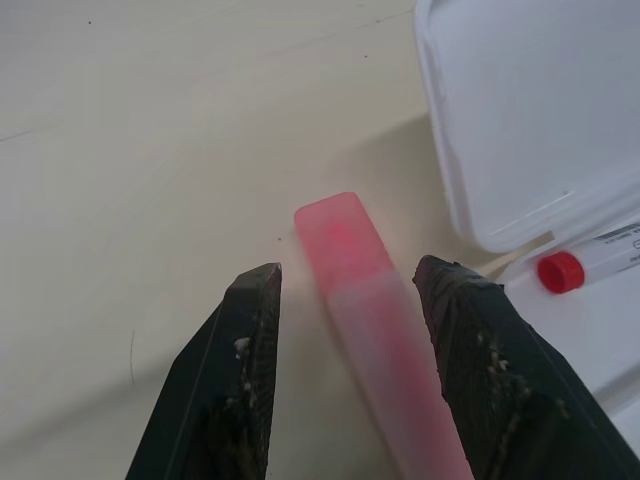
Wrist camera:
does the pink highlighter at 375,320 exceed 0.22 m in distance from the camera No
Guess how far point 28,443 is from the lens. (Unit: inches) 4.6 in.
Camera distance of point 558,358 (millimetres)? Estimated at 64 mm.
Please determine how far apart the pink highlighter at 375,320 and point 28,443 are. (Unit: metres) Approximately 0.112 m.
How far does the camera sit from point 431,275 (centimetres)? Depth: 9.7 cm.
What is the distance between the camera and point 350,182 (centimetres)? Point 350,182 sits about 16.6 cm away.
